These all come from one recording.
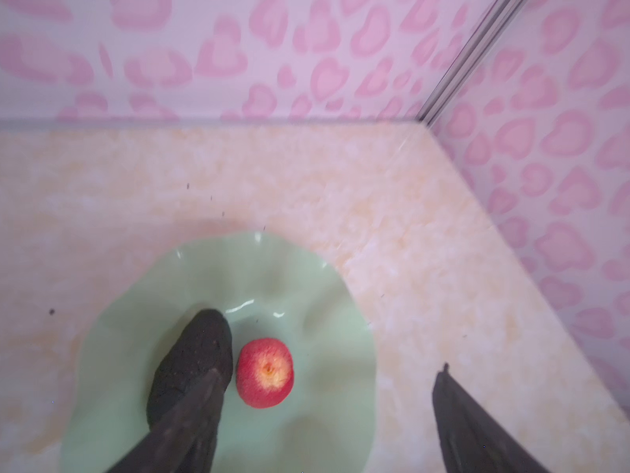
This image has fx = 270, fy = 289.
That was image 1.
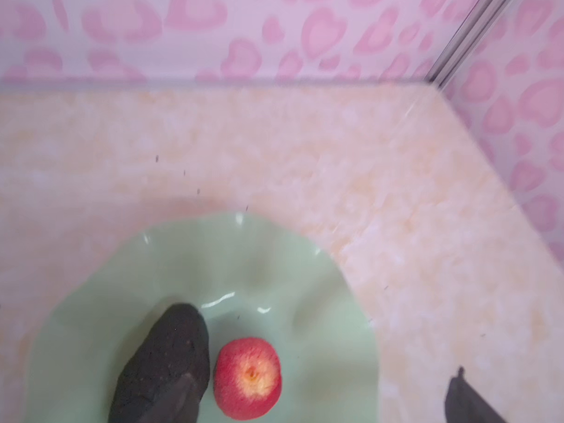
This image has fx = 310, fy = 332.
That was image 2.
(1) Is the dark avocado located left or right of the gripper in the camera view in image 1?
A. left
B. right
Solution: A
